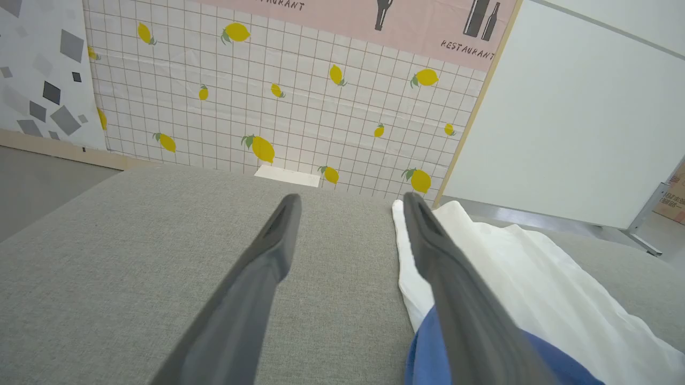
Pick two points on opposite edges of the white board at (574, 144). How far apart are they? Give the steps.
Actual size ≈ 77.4 cm
Edges: (546, 214), (619, 35)
Size in the image = √((619 - 546)² + (214 - 35)²) = 193 px
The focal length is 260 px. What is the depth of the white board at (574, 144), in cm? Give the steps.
Depth = focal length × actual size / size in the image = 260 × 77.4 / 193 = 104.3 cm
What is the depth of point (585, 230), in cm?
130.3
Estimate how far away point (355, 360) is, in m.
0.21
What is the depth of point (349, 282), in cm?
27.4
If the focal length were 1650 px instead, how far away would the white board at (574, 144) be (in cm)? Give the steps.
Depth = focal length × actual size / size in the image = 1650 × 77.4 / 193 = 661.7 cm
